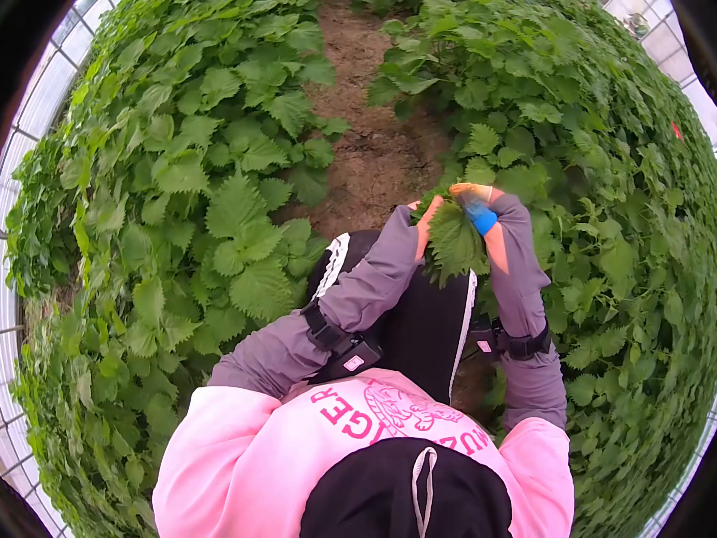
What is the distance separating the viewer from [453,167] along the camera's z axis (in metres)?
0.687

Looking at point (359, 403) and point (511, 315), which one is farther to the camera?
point (511, 315)

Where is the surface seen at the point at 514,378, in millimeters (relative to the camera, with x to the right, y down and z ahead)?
(205, 142, 297)

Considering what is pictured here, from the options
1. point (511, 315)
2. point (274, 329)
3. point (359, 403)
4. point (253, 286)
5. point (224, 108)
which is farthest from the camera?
point (224, 108)

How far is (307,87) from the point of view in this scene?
806 millimetres

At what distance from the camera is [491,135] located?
505 mm

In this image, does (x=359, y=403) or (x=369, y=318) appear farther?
(x=369, y=318)

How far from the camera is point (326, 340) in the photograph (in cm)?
29.9

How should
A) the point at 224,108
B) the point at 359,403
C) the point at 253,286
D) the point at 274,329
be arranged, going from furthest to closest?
the point at 224,108, the point at 253,286, the point at 274,329, the point at 359,403

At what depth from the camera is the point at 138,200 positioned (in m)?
0.423

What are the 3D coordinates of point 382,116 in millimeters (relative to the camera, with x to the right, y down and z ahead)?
(90, -527, 857)

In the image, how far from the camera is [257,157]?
436 mm

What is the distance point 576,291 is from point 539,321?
0.199 metres

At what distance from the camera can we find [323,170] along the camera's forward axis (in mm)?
627

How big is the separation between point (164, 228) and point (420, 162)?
0.749 metres

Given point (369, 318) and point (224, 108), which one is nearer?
point (369, 318)

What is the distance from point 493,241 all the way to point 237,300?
0.351 m

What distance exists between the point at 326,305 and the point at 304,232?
0.947 ft

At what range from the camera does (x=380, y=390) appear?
30.9 cm

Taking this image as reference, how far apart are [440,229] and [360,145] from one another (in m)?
0.701

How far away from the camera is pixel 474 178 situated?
533mm

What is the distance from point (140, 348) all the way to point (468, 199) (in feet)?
1.661

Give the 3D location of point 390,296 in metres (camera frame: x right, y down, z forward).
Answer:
(0.033, 0.028, 0.281)
